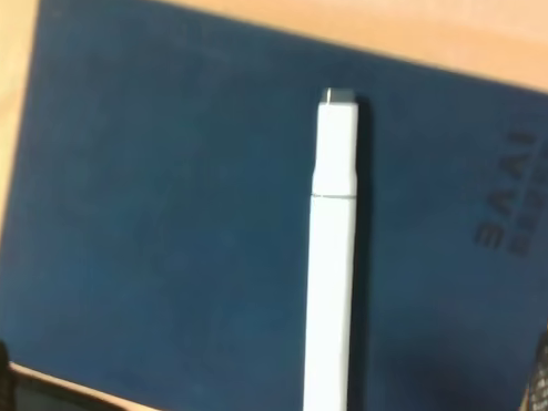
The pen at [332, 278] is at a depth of 9 inches.
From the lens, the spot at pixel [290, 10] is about 10 inches away.
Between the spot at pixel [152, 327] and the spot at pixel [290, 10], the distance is 5 inches.
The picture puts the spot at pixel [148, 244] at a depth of 10 inches.
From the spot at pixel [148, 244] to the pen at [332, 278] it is 3 inches.
